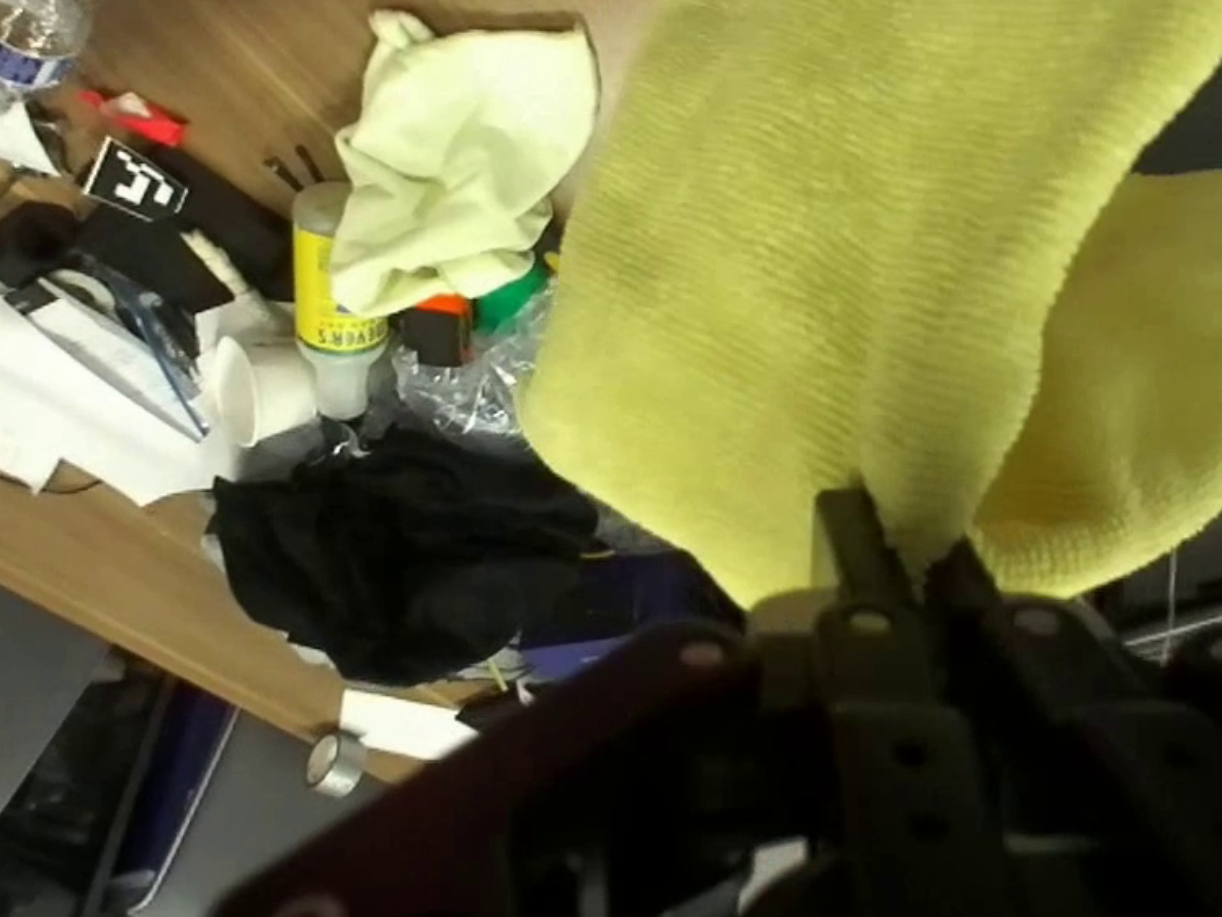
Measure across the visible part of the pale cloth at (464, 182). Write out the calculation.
Actual span ≈ 18.8 cm
Edges: (462, 294), (469, 28)
Apparent span = √((469 - 462)² + (294 - 28)²) = 266 px
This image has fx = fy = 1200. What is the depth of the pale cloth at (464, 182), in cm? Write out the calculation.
Distance = focal length · actual span / apparent span = 1200 · 18.8 / 266 = 84.8 cm
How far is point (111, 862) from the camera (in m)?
3.27
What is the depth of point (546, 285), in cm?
91.1
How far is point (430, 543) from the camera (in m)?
1.02
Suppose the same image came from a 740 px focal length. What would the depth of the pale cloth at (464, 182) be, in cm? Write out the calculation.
Distance = focal length · actual span / apparent span = 740 · 18.8 / 266 = 52.3 cm
